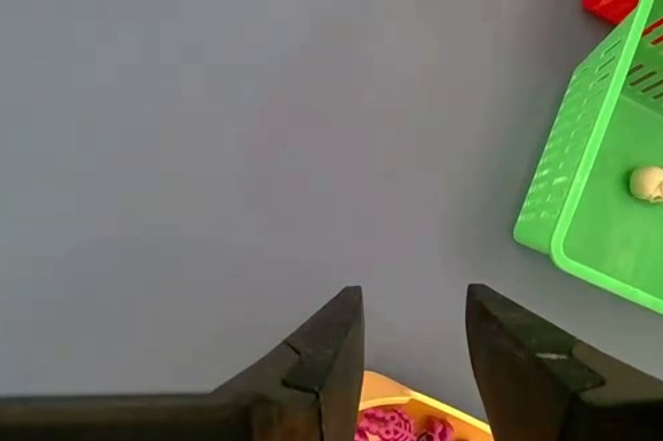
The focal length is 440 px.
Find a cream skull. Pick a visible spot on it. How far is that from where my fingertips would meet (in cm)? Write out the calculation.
Where the fingertips would meet: at (412, 316), depth: about 10.9 cm
Cream skull: at (651, 187), depth: about 20.1 cm
Ahead = object depth - fingertip depth = 20.1 - 10.9 = 9.2 cm
Right of the fingertips: about 12.1 cm
Down from the fingertips: about -4.4 cm
Distance = sqrt(ahead^2 + right^2 + down^2) = sqrt(9.2^2 + 12.1^2 + (-4.4)^2) = 15.8 cm
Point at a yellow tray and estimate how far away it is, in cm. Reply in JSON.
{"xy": [384, 393], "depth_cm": 15.2}
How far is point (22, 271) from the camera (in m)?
0.17
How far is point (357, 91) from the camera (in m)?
0.19
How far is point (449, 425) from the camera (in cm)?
19.2
